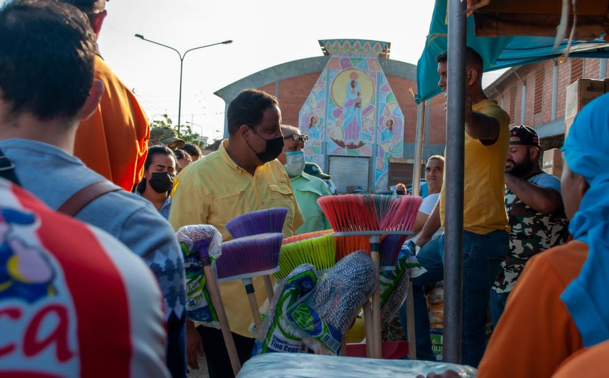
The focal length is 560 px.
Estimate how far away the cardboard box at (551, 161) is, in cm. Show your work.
Edge pixels: (557, 148), (557, 177)
Real size ≈ 29.8 cm
Apparent size = 177 - 148 = 29 px
Depth = focal length * real size / apparent size = 560 * 29.8 / 29 = 575.4 cm
